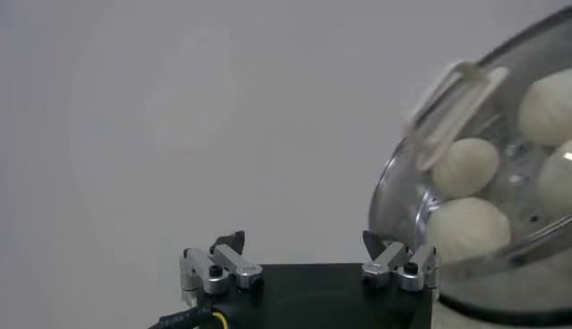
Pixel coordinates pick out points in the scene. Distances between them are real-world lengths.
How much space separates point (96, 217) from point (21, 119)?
22.8cm

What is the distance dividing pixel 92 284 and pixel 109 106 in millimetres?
338

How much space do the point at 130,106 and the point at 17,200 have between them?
274mm

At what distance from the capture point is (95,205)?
0.558 m

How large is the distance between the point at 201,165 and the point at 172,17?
290 mm

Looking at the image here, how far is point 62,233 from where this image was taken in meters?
0.554

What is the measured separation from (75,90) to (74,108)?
34mm

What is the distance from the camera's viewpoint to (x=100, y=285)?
0.547 meters

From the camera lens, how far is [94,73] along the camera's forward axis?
1.817 feet

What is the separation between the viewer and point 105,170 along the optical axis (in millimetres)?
559

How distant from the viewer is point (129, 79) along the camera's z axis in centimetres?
55.8

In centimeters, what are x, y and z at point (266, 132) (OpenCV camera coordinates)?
(-4.2, -6.5, 55.6)

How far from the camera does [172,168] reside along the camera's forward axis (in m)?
0.559

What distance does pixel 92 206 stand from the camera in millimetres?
557

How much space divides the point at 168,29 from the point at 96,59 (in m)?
0.148

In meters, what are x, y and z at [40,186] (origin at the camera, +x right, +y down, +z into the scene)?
(-0.471, 0.036, 0.551)

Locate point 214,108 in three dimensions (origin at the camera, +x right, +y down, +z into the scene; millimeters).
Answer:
(-142, -112, 559)

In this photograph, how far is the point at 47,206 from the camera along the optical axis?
55.3 centimetres
